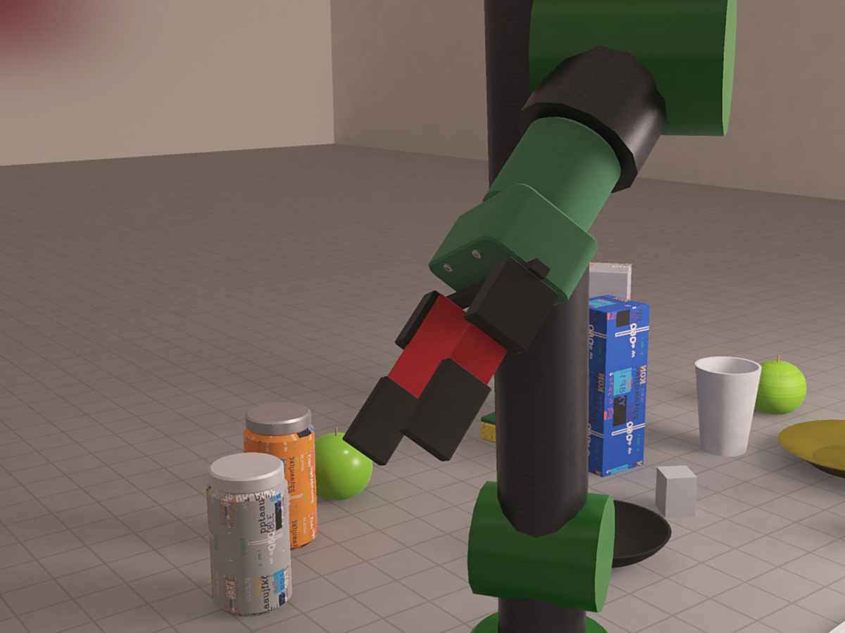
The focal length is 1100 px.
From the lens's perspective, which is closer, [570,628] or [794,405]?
[570,628]

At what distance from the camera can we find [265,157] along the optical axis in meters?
5.217

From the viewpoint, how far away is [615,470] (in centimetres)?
129.9

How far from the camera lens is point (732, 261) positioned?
2.586 meters

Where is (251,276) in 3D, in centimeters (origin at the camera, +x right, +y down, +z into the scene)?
(-38.3, -8.9, 245.9)

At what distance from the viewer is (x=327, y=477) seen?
1194mm

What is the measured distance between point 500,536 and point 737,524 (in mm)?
441

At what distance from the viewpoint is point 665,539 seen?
106.6 cm

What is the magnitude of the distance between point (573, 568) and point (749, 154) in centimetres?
332.4

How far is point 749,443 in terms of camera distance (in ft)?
4.577

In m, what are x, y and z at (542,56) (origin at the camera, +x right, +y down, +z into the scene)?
(0.061, -0.132, 0.559)

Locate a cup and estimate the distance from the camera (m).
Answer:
[726,403], 1.328 m

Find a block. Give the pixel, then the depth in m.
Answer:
(676,491), 1.170 m

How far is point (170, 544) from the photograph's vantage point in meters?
1.123

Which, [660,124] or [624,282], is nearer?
[660,124]

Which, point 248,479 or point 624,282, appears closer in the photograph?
point 248,479

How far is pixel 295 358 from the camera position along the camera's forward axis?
70.91 inches

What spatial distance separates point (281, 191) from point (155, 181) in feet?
2.080

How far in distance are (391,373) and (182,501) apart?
0.751 meters
